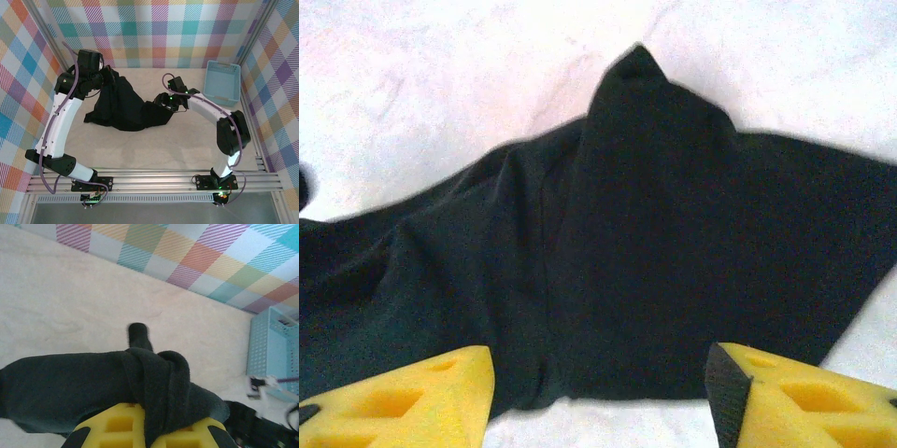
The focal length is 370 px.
> Work out how far left or right the t-shirt at 654,261 is from the claw.
I'd say 3.0 cm to the right.
> Distance the end effector must still advance to draw even with the t-shirt at 654,261?
The t-shirt at 654,261 is 9.9 cm ahead.
